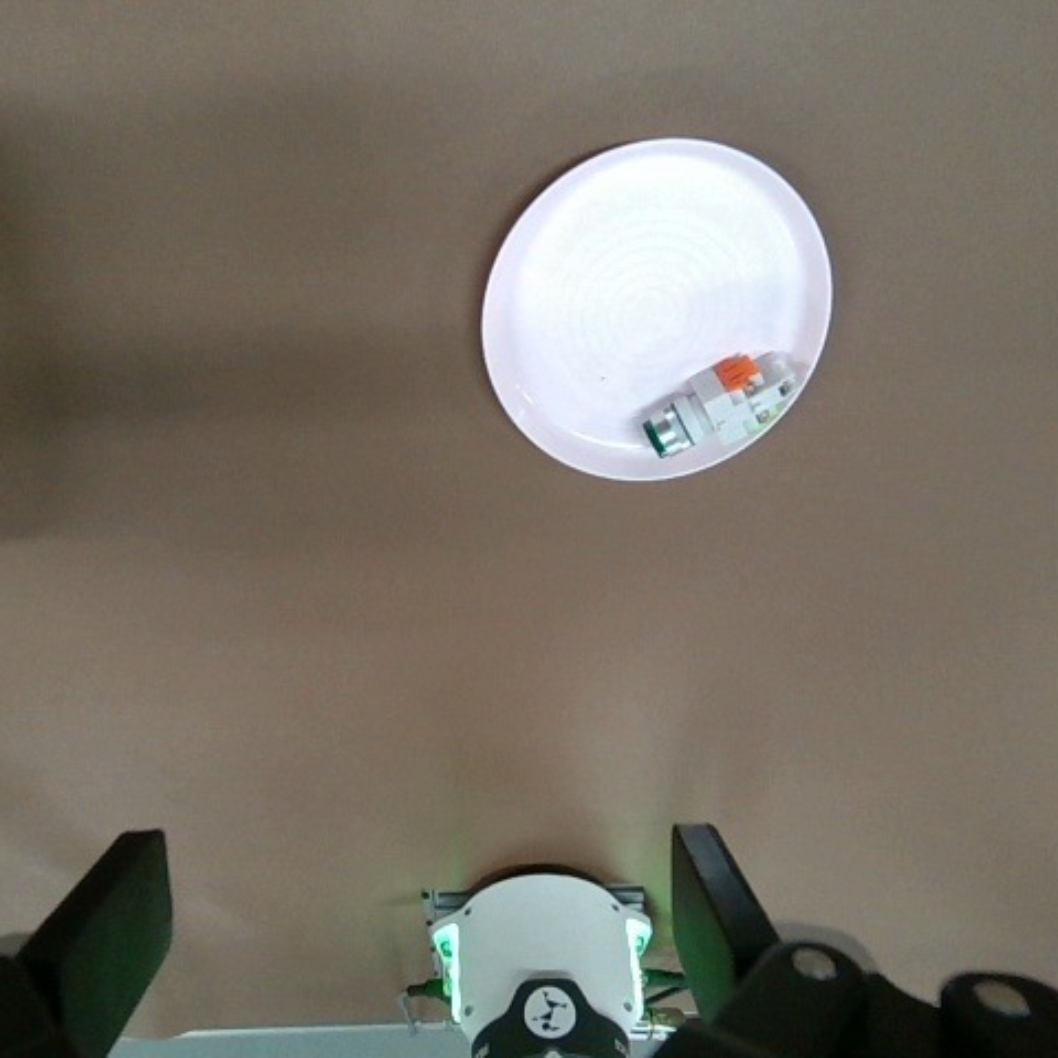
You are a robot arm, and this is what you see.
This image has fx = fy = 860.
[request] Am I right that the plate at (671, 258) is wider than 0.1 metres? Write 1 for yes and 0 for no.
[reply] 1
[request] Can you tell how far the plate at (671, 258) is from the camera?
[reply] Roughly 447 millimetres from the viewpoint.
